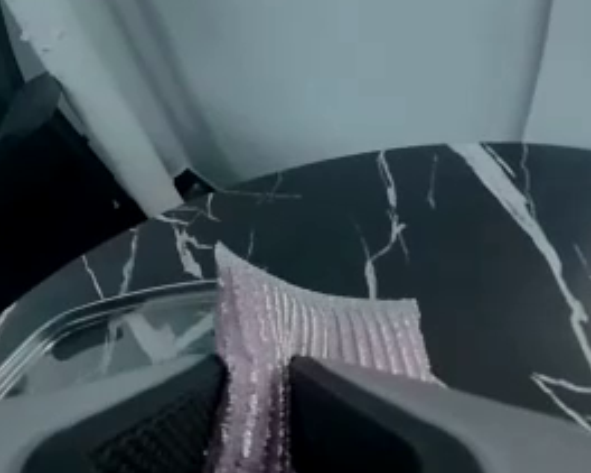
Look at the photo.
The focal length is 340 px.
**Question:** Figure out whether the spot at 104,164 or the spot at 157,245 is nearer the camera. Reply in plain English.
**Answer:** The spot at 157,245 is nearer the lens.

**Question:** Figure out whether the spot at 323,256 or the spot at 374,126 is nearer the camera. Reply in plain English.
**Answer:** The spot at 323,256 is nearer the lens.

**Question:** Figure out whether the spot at 551,16 or the spot at 529,373 is nearer the camera. Reply in plain English.
**Answer:** The spot at 529,373 is nearer the lens.

**Question:** distance camera the spot at 475,391
Reply in plain English.
**Answer:** 5.2 in or so.

**Question:** Please give distance of the spot at 374,126 from the spot at 323,256. Reply in plain English.
**Answer:** Best guess: 9.8 in.

**Question:** Using depth, how far is the spot at 157,245 from the spot at 551,16? Reply in plain English.
**Answer:** Looks like 11.5 in.

